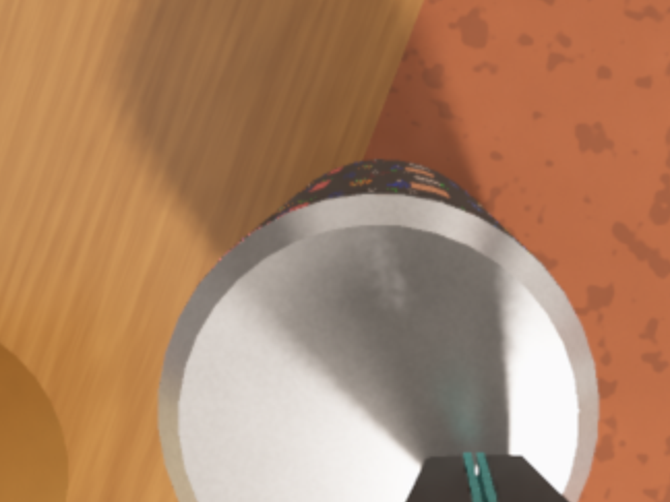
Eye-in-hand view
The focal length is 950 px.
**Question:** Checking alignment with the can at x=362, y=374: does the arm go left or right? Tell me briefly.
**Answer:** I'm going with left.

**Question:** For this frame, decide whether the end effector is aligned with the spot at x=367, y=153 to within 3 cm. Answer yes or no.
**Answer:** no

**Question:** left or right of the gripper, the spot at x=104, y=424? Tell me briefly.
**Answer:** It's left for the spot at x=104, y=424.

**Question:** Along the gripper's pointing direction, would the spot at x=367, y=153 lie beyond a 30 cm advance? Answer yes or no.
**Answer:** no

